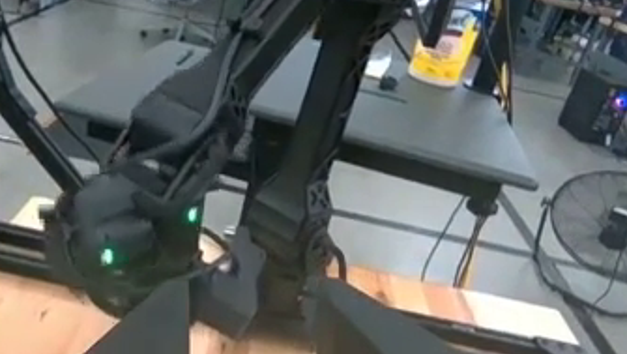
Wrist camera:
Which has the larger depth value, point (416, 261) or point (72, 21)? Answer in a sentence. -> Comparing point (72, 21) and point (416, 261), the more distant object is point (72, 21).
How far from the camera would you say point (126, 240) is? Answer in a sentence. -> Point (126, 240) sits 41.9 cm from the camera.
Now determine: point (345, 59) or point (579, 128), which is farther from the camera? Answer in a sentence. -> Comparing how far point (345, 59) and point (579, 128) are from the camera, the farther is point (579, 128).
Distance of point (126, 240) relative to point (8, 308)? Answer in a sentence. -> A string stretched from point (8, 308) to point (126, 240) would measure 28.6 cm.
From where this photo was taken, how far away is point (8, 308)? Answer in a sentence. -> Seen from the camera, point (8, 308) lies at a depth of 60.5 cm.
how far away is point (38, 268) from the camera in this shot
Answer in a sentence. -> The depth of point (38, 268) is 66.0 cm.
